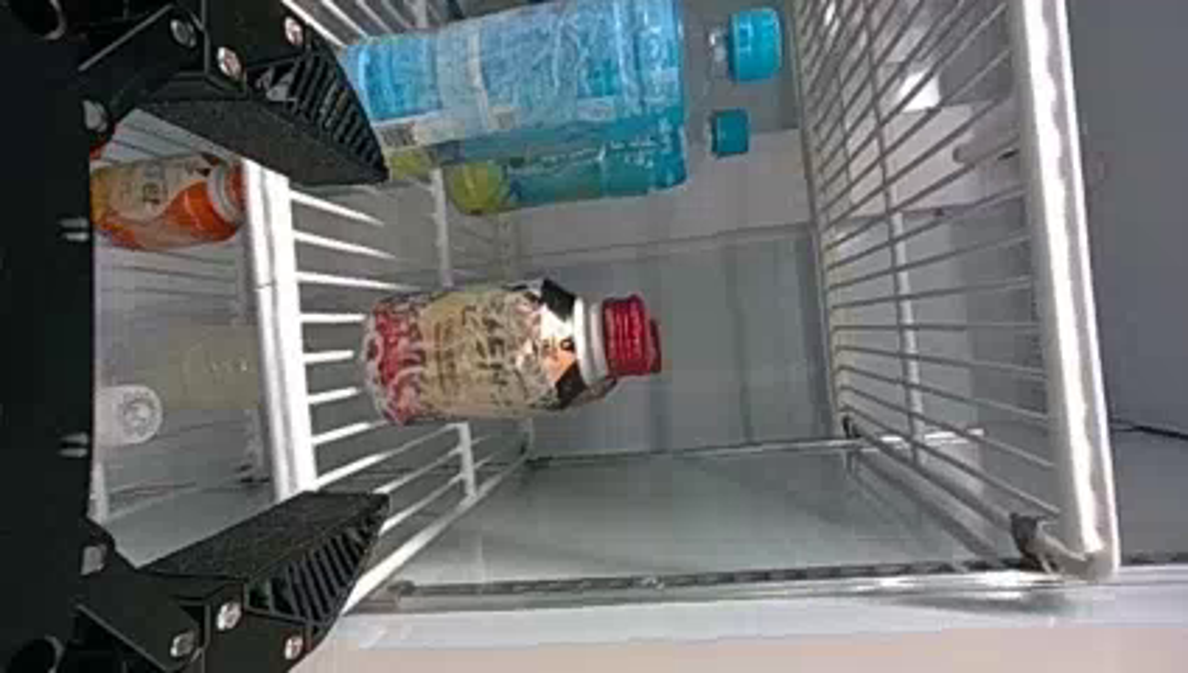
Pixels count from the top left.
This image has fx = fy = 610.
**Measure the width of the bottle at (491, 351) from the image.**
~6.0 cm

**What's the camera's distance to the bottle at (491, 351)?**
~27.0 cm

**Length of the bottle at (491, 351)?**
~13.4 cm

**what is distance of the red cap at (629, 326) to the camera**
~27.9 cm

